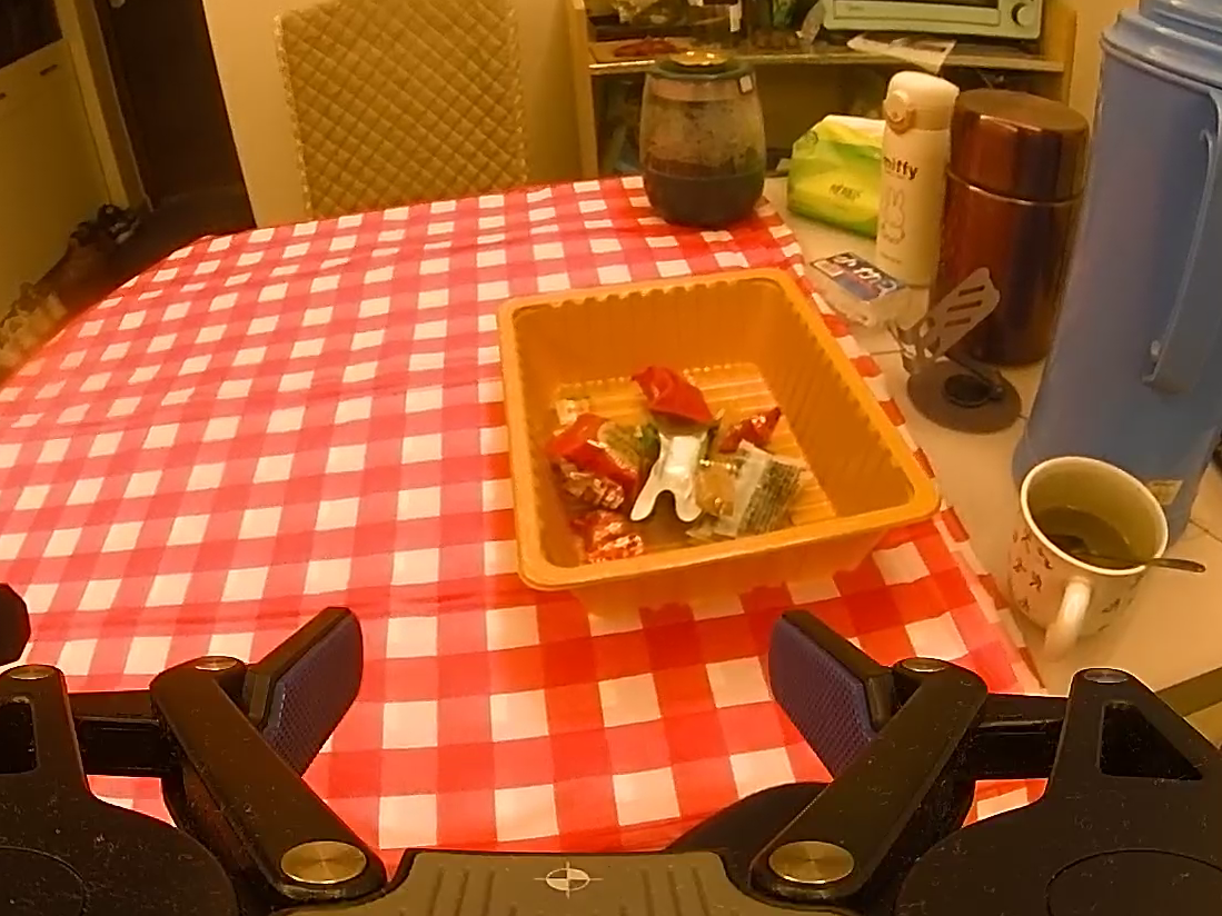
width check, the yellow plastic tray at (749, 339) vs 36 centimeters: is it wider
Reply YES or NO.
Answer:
NO
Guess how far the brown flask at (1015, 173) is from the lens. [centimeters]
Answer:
approximately 50.8 centimeters
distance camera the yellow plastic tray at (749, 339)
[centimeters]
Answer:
approximately 60.7 centimeters
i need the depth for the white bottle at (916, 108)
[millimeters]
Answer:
approximately 598 millimeters
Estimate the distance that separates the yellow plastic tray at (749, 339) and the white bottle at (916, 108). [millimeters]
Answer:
approximately 243 millimeters
